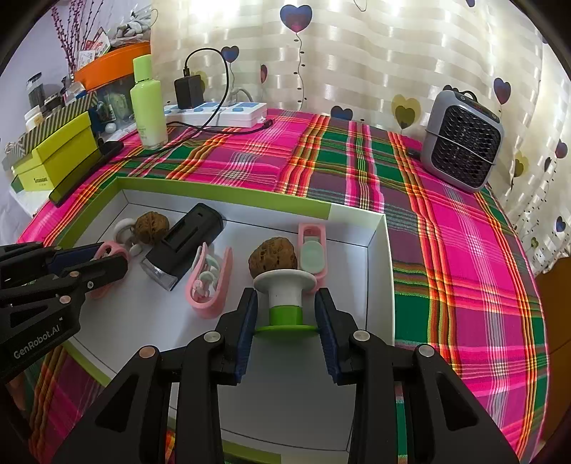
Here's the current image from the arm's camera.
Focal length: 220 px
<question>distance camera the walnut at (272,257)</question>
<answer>13 cm</answer>
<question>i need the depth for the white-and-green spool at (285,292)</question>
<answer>11 cm</answer>
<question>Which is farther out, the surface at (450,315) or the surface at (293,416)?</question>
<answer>the surface at (450,315)</answer>
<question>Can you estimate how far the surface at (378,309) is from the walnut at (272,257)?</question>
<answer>7 cm</answer>
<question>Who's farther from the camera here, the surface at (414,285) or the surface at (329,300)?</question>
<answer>the surface at (414,285)</answer>
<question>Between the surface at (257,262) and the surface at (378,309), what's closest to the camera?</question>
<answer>the surface at (378,309)</answer>
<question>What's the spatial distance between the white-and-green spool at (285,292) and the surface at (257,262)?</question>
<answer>3 cm</answer>
